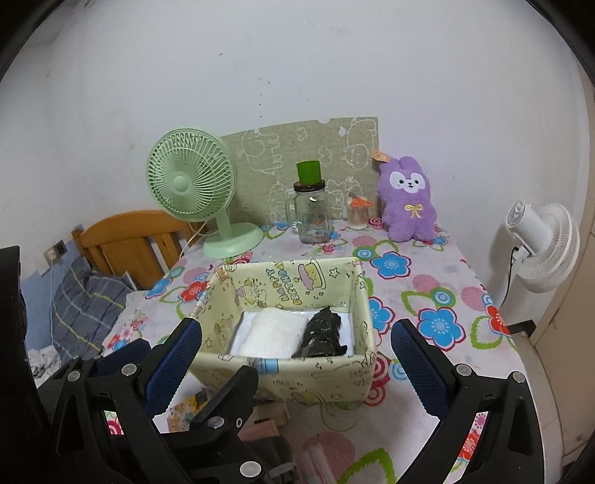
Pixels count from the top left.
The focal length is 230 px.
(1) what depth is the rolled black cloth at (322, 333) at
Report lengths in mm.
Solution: 264
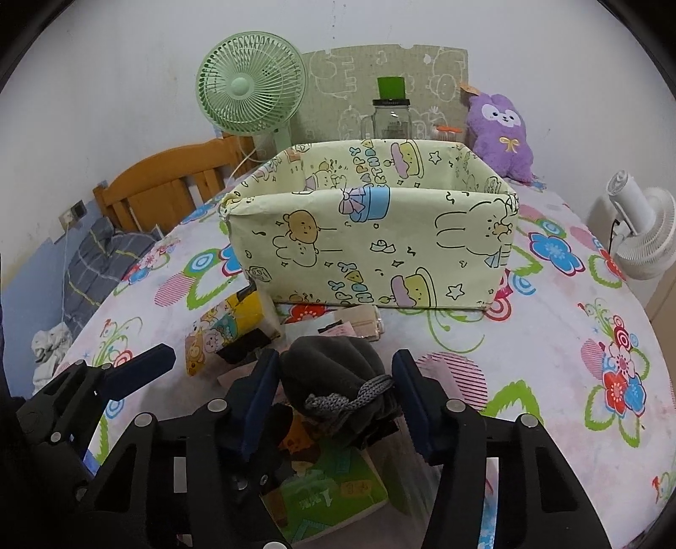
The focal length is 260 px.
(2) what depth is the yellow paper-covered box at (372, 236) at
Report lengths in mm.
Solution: 152
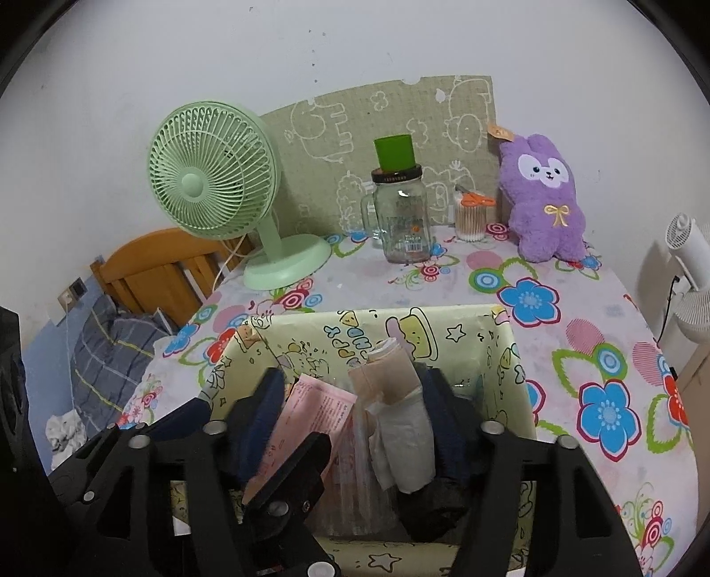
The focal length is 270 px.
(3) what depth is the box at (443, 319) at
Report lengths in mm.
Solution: 168
